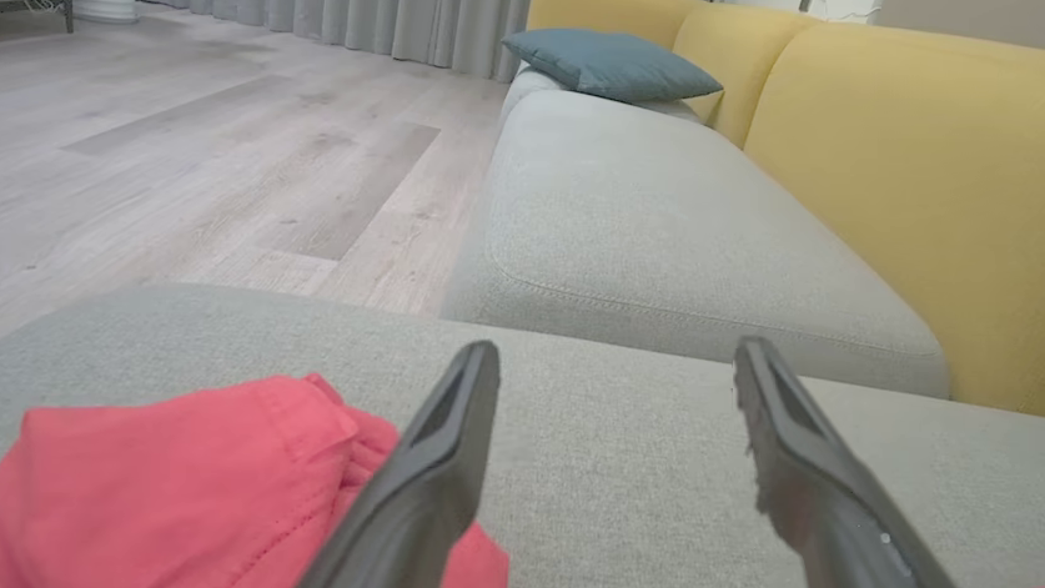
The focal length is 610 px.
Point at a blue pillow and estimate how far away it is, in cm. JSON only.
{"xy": [609, 64], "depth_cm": 160.4}
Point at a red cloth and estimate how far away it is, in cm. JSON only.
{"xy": [149, 517], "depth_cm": 17.4}
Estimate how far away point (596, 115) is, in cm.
127.1
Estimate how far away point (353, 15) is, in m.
3.29
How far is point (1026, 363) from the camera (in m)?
0.65
